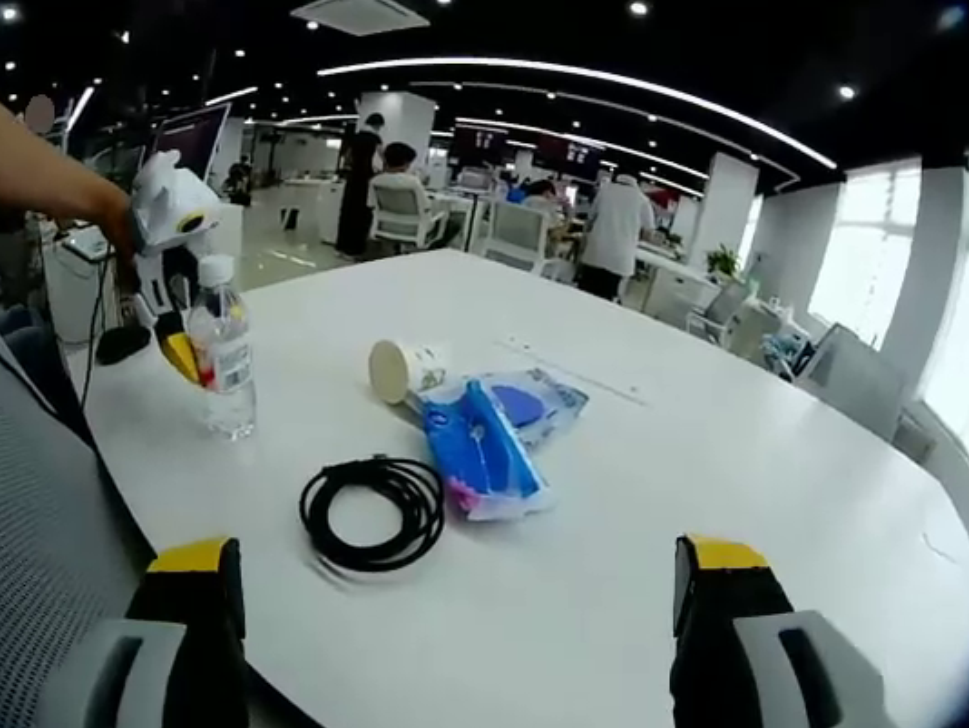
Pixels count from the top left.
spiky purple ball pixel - Not in frame.
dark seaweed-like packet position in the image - Dark seaweed-like packet not visible.
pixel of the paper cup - (400,371)
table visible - Yep.
